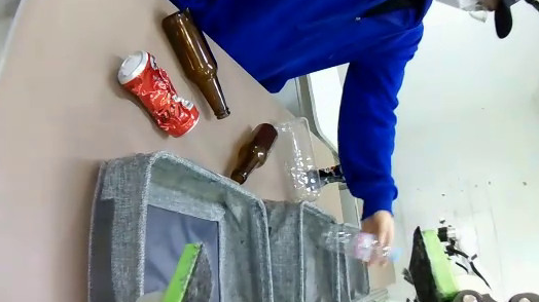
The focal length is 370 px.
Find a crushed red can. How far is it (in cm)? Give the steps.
Pixel: (175, 114)
Opposite edges: (145, 105), (171, 83)
Size in the image = √((171 − 145)² + (105 − 83)²) = 34 px
Actual size ≈ 4.4 cm
Depth = focal length × actual size ÷ size in the image = 370 × 4.4 ÷ 34 = 47.9 cm
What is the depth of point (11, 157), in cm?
30.2
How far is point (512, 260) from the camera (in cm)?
262.6
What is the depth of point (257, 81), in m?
0.902
